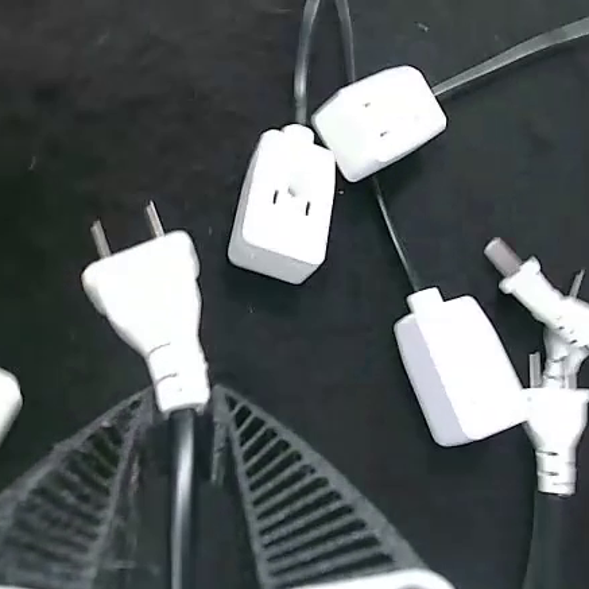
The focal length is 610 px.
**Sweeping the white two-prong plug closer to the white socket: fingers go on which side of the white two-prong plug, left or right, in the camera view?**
Left

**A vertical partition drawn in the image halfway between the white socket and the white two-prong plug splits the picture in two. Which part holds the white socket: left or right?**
Right

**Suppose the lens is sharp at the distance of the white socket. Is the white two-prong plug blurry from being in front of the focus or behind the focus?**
In front of the focus

